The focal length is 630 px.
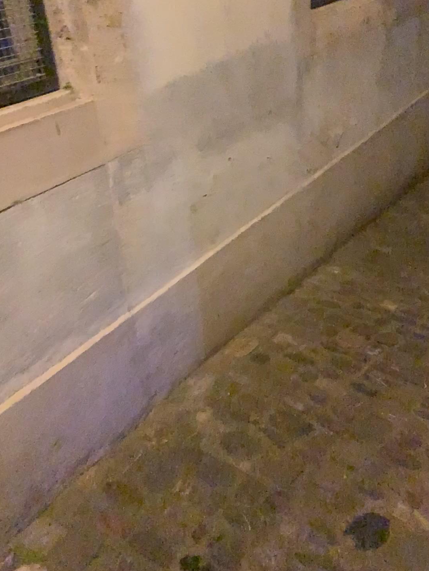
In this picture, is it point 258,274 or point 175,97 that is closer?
point 175,97

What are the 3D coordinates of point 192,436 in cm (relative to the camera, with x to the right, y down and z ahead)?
(-6, 43, 183)

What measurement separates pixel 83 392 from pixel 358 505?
0.75 meters

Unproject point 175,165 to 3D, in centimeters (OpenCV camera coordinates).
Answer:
(-11, -35, 180)

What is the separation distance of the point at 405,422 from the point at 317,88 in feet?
4.44

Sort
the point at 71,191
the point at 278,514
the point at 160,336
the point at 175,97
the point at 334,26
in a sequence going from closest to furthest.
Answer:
the point at 71,191, the point at 278,514, the point at 175,97, the point at 160,336, the point at 334,26

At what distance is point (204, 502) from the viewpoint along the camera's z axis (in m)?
1.63

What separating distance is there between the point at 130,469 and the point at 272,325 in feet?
2.78

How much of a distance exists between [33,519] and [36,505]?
34 millimetres

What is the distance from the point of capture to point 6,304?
140 centimetres

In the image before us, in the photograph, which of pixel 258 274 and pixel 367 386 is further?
pixel 258 274

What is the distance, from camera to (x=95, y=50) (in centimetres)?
145

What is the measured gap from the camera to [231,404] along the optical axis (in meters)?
1.96

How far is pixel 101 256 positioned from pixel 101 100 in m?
0.40

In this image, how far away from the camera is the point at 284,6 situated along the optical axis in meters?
2.14

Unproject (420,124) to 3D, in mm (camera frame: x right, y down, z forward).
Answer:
(1245, -975, 3734)

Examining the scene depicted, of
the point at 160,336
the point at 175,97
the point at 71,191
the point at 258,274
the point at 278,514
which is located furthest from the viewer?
the point at 258,274

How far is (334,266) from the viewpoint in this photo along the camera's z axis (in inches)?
110

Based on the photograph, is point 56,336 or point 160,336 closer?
point 56,336

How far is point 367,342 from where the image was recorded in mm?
2245

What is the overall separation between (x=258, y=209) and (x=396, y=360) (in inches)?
27.8

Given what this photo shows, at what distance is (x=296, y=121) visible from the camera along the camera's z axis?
2375mm

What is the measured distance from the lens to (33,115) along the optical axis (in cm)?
136
